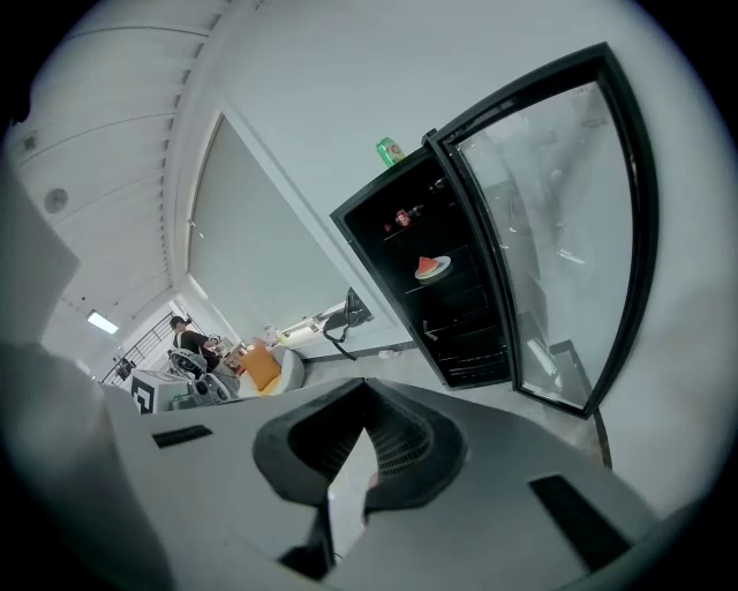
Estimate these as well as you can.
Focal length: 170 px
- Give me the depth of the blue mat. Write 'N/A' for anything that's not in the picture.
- N/A
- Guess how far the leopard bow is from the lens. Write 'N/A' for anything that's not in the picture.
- N/A
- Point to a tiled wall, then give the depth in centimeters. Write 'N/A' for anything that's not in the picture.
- N/A
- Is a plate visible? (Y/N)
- Y.
